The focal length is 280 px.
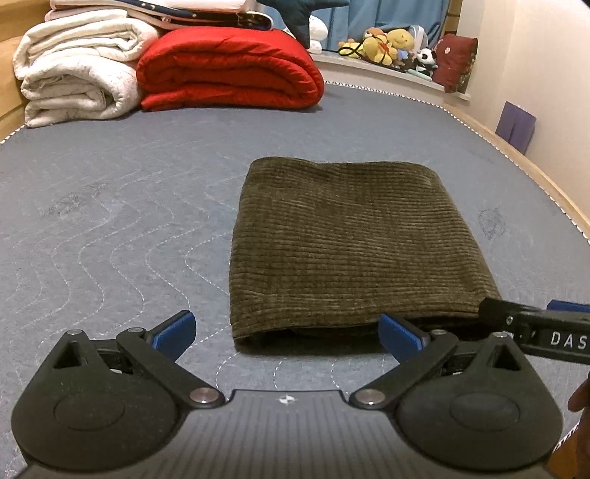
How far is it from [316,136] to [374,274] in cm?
51.5

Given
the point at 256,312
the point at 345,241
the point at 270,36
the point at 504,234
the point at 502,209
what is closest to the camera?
the point at 256,312

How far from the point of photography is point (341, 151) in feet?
2.057

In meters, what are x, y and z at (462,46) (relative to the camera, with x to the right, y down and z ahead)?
(0.902, -1.047, 1.044)

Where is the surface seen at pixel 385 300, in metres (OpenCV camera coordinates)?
(0.080, 0.053, 0.234)

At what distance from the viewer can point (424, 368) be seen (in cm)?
6.9

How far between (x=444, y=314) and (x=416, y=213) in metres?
0.157

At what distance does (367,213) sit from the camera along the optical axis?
331mm

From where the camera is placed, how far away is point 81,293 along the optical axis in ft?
0.827

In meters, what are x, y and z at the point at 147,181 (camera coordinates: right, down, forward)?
(-0.258, -0.104, 0.441)

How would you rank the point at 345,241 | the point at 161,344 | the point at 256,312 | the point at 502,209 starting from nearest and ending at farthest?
the point at 161,344 → the point at 256,312 → the point at 345,241 → the point at 502,209

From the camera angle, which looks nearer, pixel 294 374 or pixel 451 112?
pixel 294 374

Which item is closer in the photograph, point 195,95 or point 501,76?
point 195,95

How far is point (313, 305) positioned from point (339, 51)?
1712 mm

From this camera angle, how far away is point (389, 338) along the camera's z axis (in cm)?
12.4

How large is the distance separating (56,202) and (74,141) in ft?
1.082

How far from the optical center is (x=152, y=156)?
0.515 meters

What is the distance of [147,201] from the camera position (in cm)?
39.7

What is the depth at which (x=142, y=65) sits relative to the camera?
63.3 cm

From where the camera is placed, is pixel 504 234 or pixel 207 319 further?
pixel 504 234

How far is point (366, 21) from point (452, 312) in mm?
2019

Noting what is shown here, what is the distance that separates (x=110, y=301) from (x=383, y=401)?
0.983ft

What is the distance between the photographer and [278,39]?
711 millimetres
